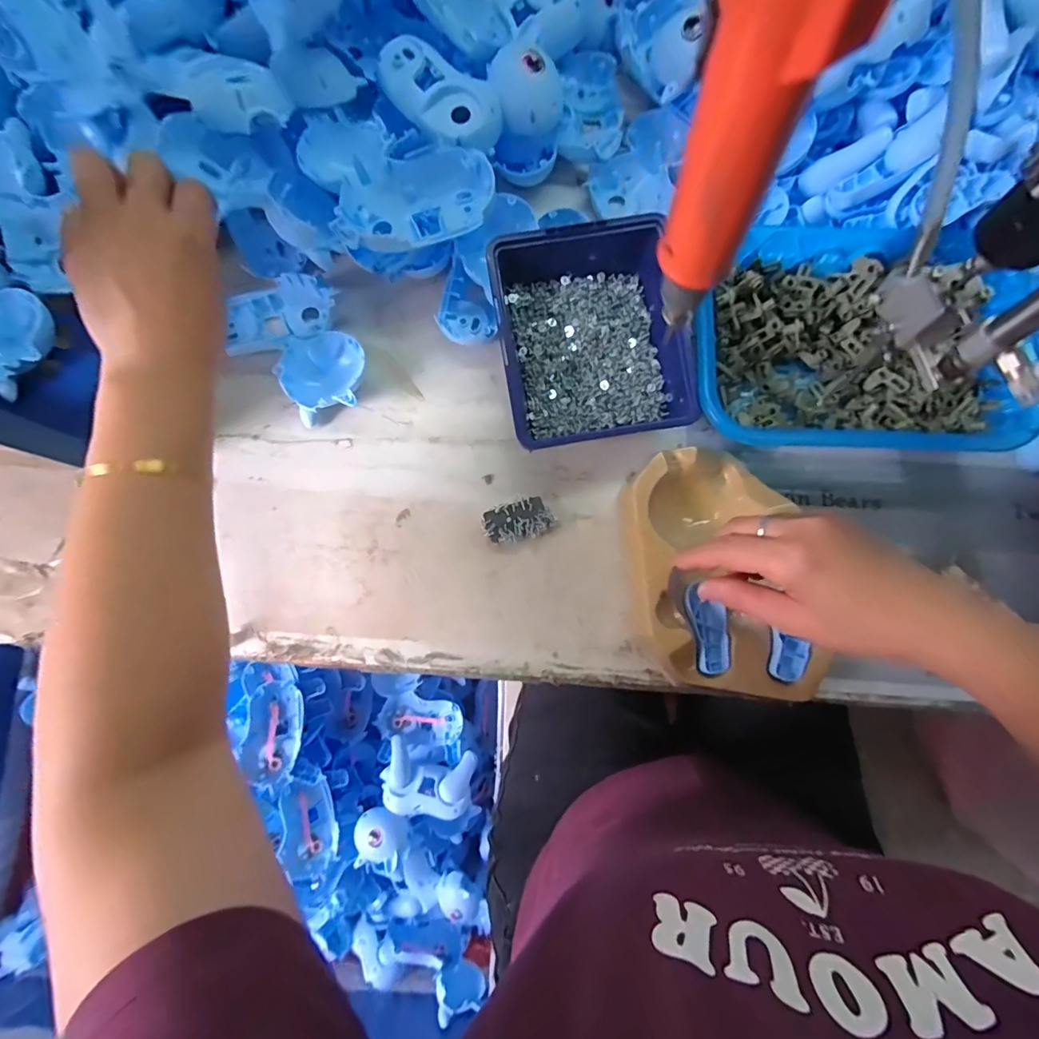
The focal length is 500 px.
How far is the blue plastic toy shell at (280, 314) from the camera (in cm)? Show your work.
Edges: (227, 335), (333, 291)
Physical span ≈ 10.0 cm
Apparent span = √((333 − 227)² + (335 − 291)²) = 115 px
Depth = focal length × physical span / apparent span = 500 × 10.0 / 115 = 43.5 cm
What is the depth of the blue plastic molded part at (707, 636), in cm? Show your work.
Edges: (696, 583), (714, 677)
Physical span ≈ 7.2 cm
Apparent span = √((714 − 696)² + (677 − 583)²) = 96 px
Depth = focal length × physical span / apparent span = 500 × 7.2 / 96 = 37.5 cm
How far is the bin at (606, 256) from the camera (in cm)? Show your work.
Edges: (577, 224), (612, 437)
Physical span ≈ 17.4 cm
Apparent span = √((612 − 577)² + (437 − 224)²) = 216 px
Depth = focal length × physical span / apparent span = 500 × 17.4 / 216 = 40.3 cm
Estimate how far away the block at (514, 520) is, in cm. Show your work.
Edges: (484, 533), (552, 513)
Physical span ≈ 5.8 cm
Apparent span = √((552 − 484)² + (533 − 513)²) = 71 px
Depth = focal length × physical span / apparent span = 500 × 5.8 / 71 = 40.8 cm
